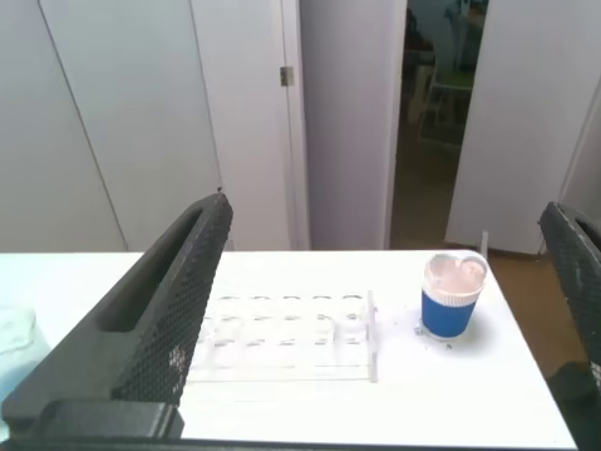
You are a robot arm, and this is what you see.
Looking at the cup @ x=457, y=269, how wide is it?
2.6 in.
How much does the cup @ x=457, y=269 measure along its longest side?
4.7 in.
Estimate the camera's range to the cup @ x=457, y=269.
20.1 in.
